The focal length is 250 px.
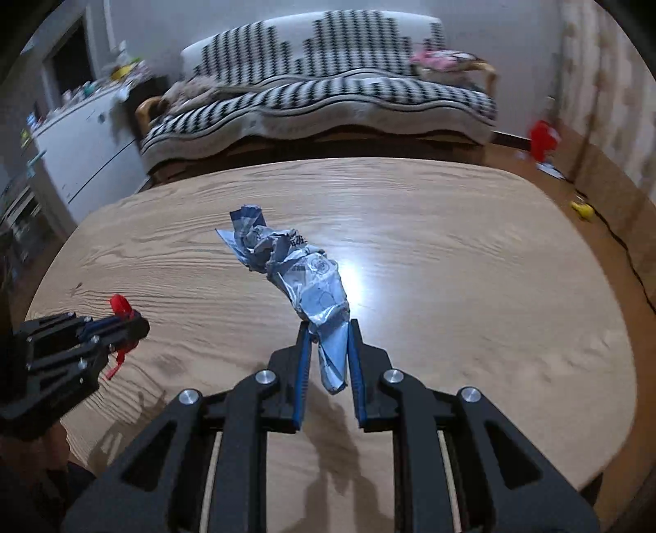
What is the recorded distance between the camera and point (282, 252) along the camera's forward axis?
13.4 centimetres

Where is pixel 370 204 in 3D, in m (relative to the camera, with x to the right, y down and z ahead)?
(0.055, -0.083, 0.317)

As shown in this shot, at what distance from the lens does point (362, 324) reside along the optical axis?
210mm

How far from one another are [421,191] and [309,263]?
10.54 inches

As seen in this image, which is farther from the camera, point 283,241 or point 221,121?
point 221,121

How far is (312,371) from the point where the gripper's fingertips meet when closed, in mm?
74

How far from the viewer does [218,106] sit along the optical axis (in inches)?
33.31

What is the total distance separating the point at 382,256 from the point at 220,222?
8.84 inches

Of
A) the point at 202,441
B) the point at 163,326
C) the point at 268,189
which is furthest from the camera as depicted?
the point at 268,189

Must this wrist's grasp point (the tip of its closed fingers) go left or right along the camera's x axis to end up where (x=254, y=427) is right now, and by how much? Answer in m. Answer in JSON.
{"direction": "left", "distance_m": 0.022}

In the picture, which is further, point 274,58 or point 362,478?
point 274,58

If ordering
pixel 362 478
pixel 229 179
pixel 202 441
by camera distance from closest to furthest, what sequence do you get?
1. pixel 202 441
2. pixel 362 478
3. pixel 229 179

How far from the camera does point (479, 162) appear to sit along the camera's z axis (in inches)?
40.43

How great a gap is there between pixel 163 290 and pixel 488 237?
1.306 ft

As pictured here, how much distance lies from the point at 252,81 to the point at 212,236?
130.6 centimetres

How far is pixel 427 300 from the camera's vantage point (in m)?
0.218

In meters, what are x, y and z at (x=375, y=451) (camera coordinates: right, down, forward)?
(0.033, 0.129, 0.141)

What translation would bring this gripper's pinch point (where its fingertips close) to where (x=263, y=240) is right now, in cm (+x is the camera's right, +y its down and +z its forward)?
(-3.8, -5.2, 1.0)

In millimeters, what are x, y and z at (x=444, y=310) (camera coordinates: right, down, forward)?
(105, 38, 209)

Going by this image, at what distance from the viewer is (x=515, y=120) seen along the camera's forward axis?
132.6 cm

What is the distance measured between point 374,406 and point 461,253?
23.0 centimetres

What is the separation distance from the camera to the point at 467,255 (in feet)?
0.813

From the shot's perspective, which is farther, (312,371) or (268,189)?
(268,189)

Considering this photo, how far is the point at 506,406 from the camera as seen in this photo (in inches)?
5.63

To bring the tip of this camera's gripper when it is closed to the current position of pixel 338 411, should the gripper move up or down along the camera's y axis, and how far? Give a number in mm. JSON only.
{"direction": "down", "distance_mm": 69}

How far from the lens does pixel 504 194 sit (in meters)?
0.322

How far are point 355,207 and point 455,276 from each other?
0.151 metres
